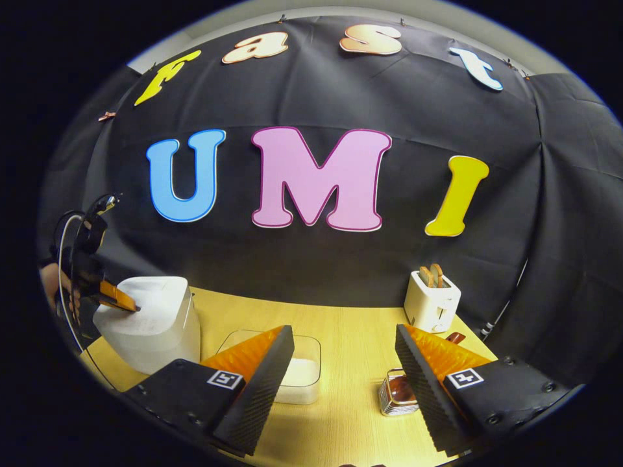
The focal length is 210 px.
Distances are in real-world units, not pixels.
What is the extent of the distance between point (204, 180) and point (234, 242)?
23.7 cm

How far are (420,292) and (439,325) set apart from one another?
0.135 m

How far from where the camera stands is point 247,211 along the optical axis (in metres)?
0.581

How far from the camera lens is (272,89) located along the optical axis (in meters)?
0.454

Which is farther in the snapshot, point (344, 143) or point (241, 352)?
point (344, 143)

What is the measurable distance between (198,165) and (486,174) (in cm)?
89.3

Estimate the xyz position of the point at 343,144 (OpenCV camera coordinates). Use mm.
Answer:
(77, -263, 496)

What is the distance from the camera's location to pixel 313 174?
1.726 feet

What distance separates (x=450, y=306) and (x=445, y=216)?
0.311 metres

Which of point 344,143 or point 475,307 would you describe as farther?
point 475,307

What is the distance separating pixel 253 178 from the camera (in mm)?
544

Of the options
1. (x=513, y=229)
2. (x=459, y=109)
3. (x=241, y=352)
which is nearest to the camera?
(x=241, y=352)

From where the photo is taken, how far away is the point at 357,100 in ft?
1.490

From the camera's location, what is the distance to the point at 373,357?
0.438 m

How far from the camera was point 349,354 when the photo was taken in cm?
45.8

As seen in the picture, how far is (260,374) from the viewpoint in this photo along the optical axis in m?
0.079

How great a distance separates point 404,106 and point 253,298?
89.7 cm

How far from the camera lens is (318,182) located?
53.3 cm

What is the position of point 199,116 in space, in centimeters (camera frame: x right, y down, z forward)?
(-35.9, -40.3, 47.3)

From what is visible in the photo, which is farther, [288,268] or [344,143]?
[288,268]

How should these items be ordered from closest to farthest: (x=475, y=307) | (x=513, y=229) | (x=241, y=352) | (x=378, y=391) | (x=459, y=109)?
(x=241, y=352) → (x=378, y=391) → (x=459, y=109) → (x=513, y=229) → (x=475, y=307)

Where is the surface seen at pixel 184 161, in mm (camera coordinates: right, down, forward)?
(-400, -251, 522)

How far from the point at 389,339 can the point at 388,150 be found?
61.4cm
